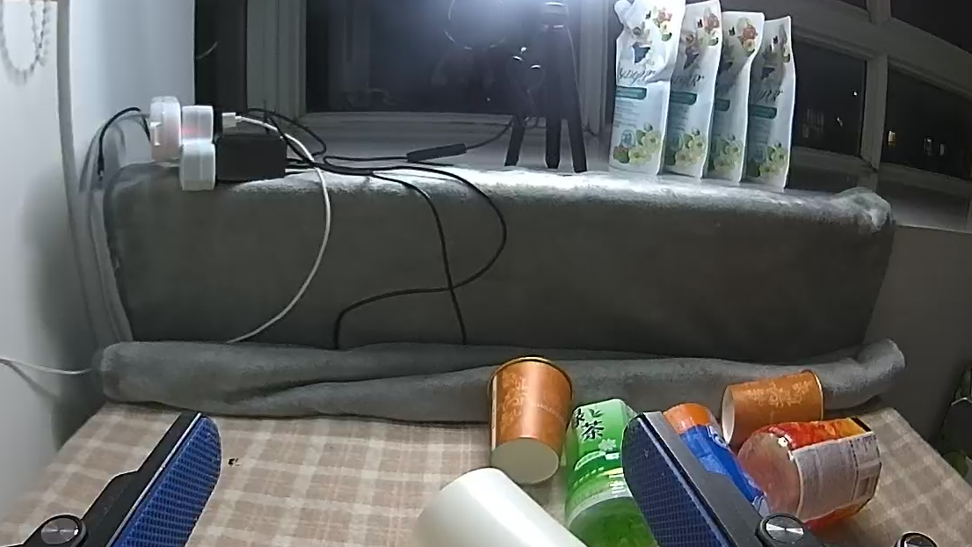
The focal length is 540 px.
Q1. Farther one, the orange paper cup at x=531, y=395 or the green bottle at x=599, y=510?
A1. orange paper cup

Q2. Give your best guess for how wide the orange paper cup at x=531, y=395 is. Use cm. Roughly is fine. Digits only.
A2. 6

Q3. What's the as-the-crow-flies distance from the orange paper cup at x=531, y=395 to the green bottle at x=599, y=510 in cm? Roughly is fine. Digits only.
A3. 12

